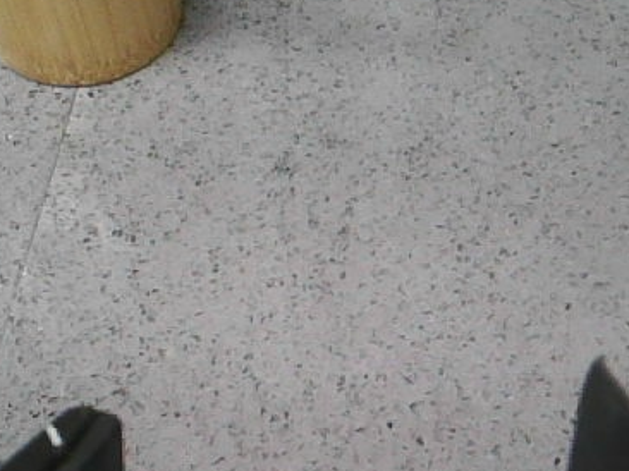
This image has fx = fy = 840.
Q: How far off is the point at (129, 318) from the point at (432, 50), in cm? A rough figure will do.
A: Roughly 16 cm.
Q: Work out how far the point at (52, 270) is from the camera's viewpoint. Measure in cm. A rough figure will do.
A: 29 cm.
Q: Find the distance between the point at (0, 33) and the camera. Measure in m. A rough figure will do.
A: Close to 0.32 m.
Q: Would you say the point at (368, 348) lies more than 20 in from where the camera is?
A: No
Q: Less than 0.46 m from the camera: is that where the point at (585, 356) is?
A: Yes
